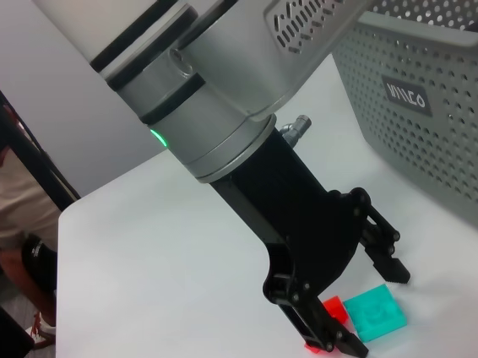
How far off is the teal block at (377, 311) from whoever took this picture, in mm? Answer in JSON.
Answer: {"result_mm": 337}
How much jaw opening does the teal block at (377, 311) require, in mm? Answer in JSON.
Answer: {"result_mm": 32}
